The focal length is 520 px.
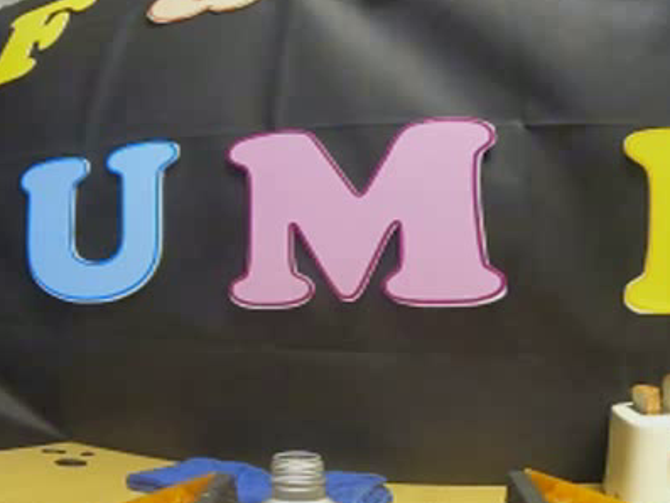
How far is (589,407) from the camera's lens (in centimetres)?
58.5

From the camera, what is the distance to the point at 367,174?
68.6 centimetres

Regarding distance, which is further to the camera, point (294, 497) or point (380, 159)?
point (380, 159)

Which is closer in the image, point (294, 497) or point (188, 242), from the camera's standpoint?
point (294, 497)

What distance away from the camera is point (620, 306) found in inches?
23.16

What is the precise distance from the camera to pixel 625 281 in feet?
1.93

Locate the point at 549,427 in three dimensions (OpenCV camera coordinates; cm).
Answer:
(28.4, 26.0, 59.8)

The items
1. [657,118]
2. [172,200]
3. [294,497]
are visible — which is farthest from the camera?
[172,200]

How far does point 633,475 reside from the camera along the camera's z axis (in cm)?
43.6

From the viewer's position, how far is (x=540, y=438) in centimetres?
59.9

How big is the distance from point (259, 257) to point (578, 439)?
1.723 ft

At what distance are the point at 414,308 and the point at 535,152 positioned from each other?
0.950 ft

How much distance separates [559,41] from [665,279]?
420mm

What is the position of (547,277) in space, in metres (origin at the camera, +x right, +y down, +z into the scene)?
(0.272, 0.033, 0.619)

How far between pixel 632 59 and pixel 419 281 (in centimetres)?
50.6

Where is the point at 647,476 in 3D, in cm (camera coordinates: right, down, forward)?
(33.6, 26.6, 41.9)

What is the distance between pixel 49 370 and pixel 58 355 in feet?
0.12

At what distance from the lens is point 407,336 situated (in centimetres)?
66.0

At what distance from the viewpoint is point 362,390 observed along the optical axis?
669 millimetres

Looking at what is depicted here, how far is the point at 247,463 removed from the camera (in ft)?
2.34

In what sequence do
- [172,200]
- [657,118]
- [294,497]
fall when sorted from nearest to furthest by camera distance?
[294,497] → [657,118] → [172,200]

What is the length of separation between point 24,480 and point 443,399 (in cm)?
69.7

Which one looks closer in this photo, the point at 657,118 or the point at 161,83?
the point at 657,118
